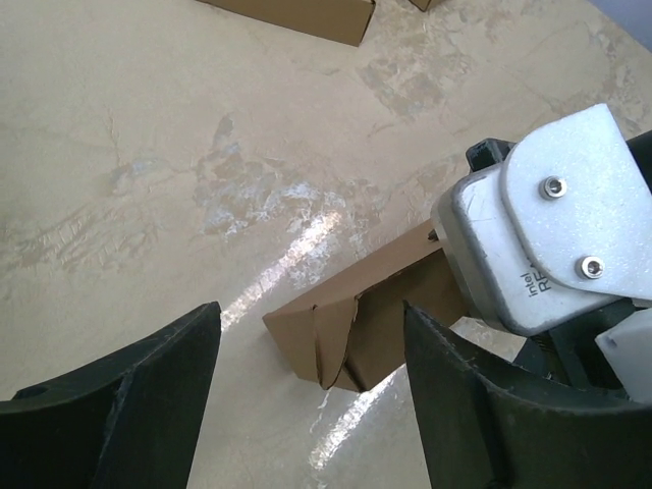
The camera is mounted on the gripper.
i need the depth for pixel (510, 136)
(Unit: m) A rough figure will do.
0.44
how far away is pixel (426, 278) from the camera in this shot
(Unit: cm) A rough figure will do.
22
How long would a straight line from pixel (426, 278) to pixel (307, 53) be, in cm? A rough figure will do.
30
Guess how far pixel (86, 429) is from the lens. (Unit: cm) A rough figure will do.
7
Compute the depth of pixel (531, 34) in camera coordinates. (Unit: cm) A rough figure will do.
51
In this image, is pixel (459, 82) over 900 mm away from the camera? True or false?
false
